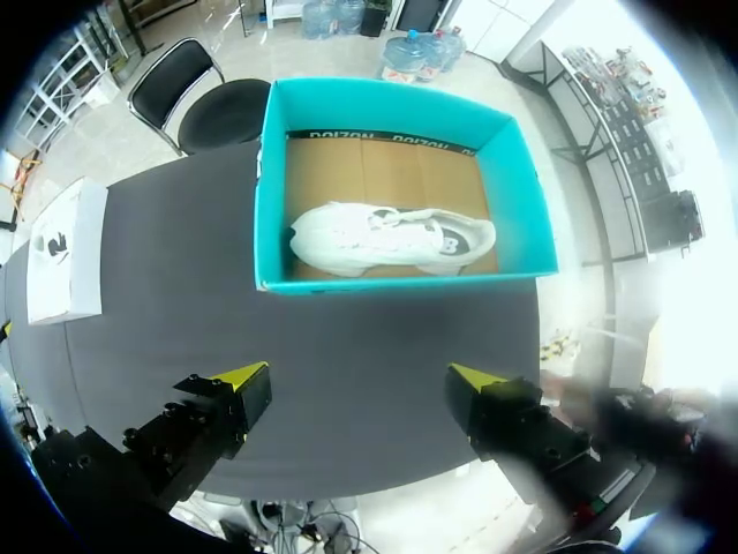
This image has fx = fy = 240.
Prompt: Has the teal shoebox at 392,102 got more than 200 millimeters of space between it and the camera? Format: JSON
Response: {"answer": true}

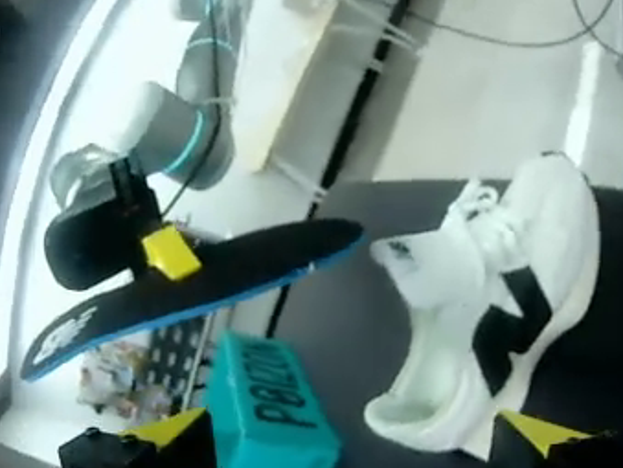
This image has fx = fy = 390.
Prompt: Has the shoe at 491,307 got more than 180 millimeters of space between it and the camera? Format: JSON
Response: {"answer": true}

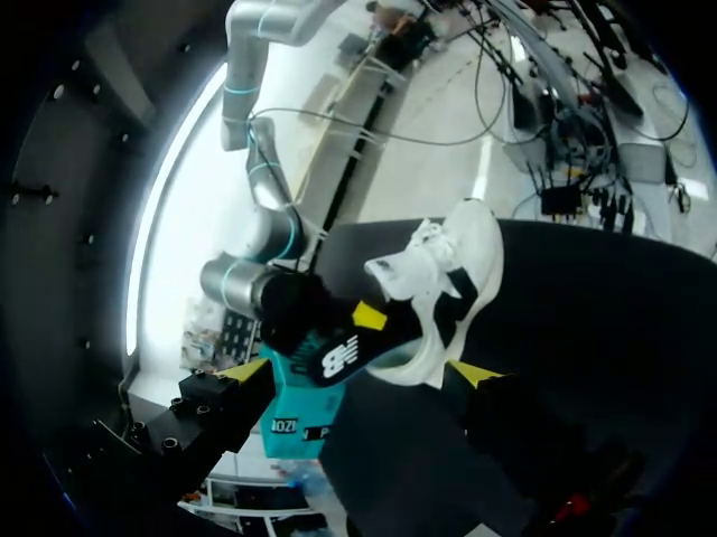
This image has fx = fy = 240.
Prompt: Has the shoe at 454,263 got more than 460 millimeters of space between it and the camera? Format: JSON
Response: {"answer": false}

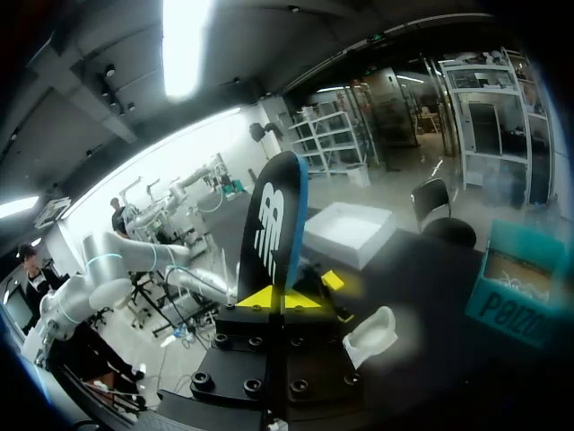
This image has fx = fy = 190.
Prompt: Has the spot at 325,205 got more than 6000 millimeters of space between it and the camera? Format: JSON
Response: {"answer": false}

